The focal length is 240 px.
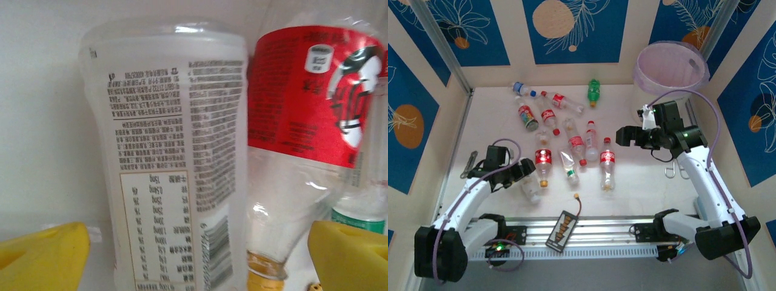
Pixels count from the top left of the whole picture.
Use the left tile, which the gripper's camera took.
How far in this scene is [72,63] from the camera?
115 millimetres

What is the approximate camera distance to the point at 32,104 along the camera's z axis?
0.11 m

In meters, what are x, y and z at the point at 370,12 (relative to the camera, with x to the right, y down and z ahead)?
(0.166, -0.126, 0.224)

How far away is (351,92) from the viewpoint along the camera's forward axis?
11.3 centimetres

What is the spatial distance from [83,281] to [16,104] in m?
0.10

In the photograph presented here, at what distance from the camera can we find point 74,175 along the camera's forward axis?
123mm

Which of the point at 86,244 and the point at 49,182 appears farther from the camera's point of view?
the point at 49,182

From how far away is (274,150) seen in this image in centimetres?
11.9

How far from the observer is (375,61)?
0.381ft

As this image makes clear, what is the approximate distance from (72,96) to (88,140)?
2.3 cm

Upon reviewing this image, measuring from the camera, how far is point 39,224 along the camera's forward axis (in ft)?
0.39

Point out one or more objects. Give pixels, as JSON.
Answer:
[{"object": "white-labelled clear bottle", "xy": [170, 157]}]

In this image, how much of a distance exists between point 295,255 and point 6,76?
253 millimetres

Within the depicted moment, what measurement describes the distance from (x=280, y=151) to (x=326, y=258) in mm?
51

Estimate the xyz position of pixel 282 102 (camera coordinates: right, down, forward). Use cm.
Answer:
(4.4, -2.1, 11.9)

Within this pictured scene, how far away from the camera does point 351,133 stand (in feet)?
0.38

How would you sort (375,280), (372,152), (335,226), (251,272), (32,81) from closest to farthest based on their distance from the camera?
(375,280) → (335,226) → (32,81) → (251,272) → (372,152)

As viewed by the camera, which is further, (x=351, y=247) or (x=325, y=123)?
(x=325, y=123)
